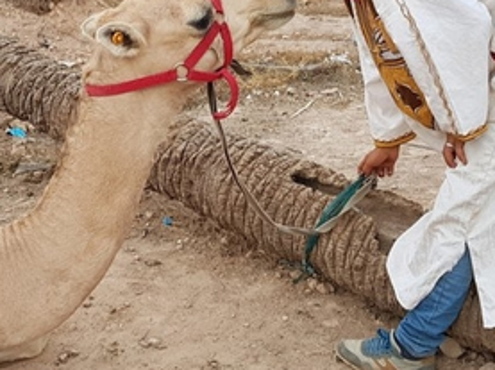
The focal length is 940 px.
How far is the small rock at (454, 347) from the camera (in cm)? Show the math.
Edges: (441, 342), (462, 355)
Real size ~ 10.1 cm
Size in the image = sqrt((462 - 441)**2 + (355 - 342)**2) = 25 px
Distance from the camera = focal length * real size / size in the image = 940 * 10.1 / 25 = 379.8 cm
